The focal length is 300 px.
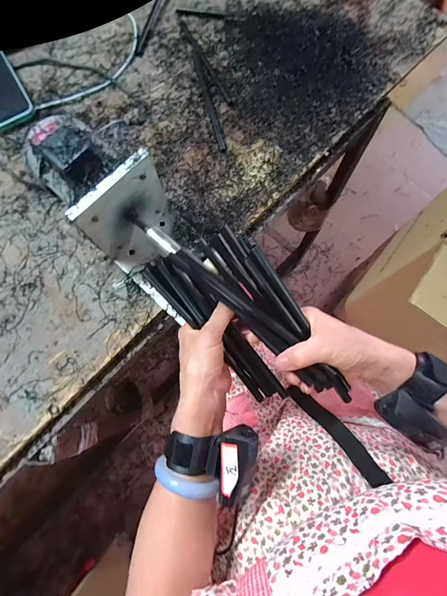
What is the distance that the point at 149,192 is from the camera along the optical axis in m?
0.384

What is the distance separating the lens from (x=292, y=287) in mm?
1194

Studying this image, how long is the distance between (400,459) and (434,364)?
0.391 feet

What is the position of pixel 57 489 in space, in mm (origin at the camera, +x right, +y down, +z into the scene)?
(-578, 665, 1034)

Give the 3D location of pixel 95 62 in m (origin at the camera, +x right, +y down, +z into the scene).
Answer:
(-0.228, -0.418, 0.530)

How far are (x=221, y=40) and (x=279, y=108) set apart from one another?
7.31 inches

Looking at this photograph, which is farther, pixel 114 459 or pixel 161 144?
pixel 114 459

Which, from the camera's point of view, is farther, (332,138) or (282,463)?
(332,138)

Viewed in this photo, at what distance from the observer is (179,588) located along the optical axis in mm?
252

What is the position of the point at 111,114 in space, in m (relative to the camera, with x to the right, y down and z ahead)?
(-0.189, -0.309, 0.502)

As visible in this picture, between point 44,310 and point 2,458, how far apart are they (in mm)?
189

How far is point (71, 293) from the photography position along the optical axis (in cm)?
42.3

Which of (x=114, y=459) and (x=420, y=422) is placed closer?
(x=420, y=422)

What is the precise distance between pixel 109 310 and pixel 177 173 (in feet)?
0.772

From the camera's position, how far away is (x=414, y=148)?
54.11 inches

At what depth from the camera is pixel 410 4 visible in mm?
551

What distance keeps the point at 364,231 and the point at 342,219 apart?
110 mm

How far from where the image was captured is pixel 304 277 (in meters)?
1.210

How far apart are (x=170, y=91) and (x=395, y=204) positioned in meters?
1.225

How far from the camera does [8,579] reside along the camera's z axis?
982 millimetres

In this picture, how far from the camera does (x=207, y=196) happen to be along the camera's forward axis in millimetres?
454

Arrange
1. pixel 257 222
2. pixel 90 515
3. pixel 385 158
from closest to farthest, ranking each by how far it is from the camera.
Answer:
pixel 257 222
pixel 90 515
pixel 385 158

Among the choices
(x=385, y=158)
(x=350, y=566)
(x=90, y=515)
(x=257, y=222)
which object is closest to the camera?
(x=350, y=566)
